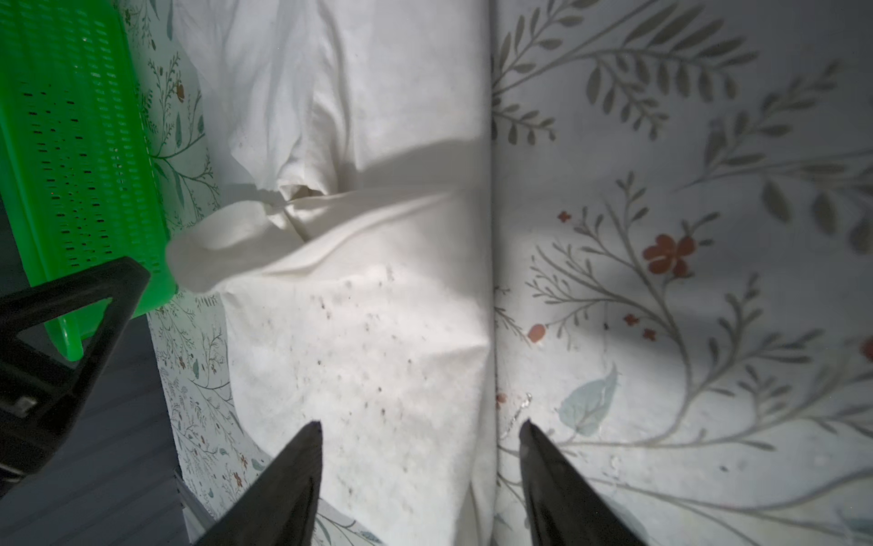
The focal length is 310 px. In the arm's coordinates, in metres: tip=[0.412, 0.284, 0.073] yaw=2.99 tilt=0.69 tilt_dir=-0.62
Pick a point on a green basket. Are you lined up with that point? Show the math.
Green basket: at (80, 194)
Spot straight below the gripper: (471, 386)
Gap right in the picture ≈ -0.377 m
Gap up in the picture ≈ 0.079 m
Picture right, in the arm's axes = (cos(yaw), sin(yaw)) = (cos(2.99), sin(2.99)) = (-0.989, 0.151)
Picture up, in the arm's axes = (-sin(yaw), cos(yaw)) = (-0.151, -0.989)
Move = gap right · picture right + gap up · picture up = -0.377 · (-0.989, 0.151) + 0.079 · (-0.151, -0.989) = (0.361, -0.135) m
Target = tip + move = (0.412, 0.284) + (0.361, -0.135) = (0.773, 0.149) m
Length of the move = √(0.361² + (-0.135)²) = 0.385 m
Lined up (within 0.02 m)? 0.385 ≥ 0.02, so no
